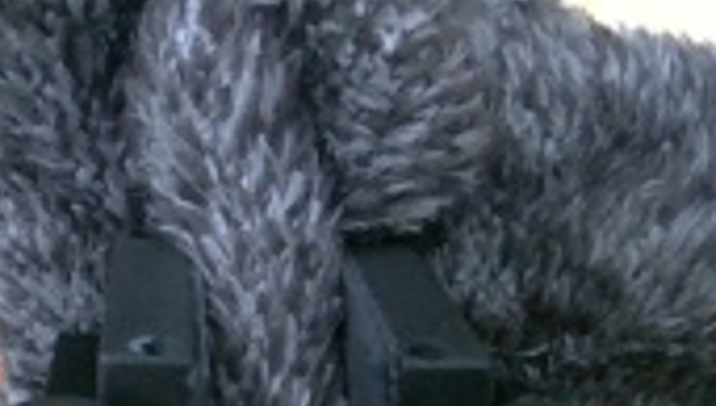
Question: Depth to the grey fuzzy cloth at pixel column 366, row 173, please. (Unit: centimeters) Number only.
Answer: 9

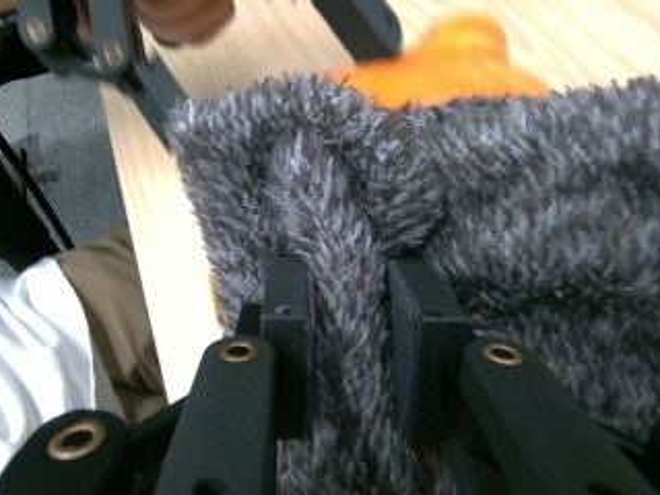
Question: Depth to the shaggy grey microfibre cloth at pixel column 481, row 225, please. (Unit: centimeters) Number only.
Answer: 9

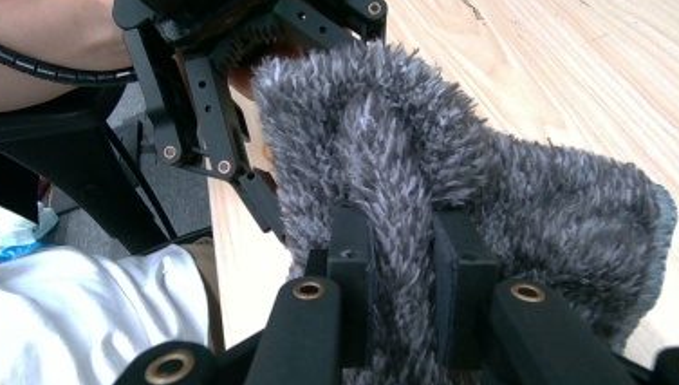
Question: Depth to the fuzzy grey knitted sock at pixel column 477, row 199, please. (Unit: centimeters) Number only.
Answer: 9

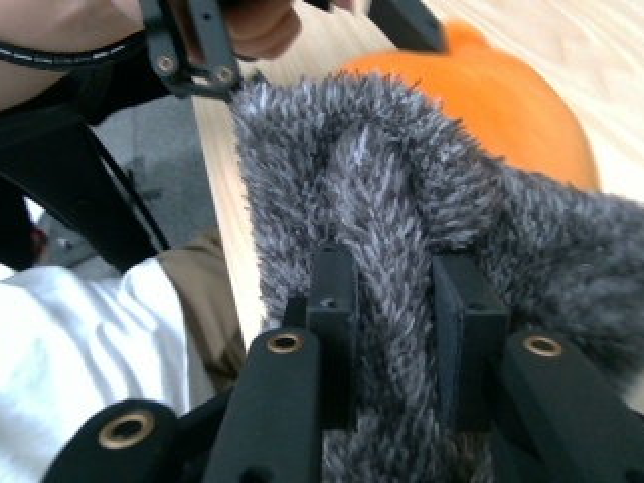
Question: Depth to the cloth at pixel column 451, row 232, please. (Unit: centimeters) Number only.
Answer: 9

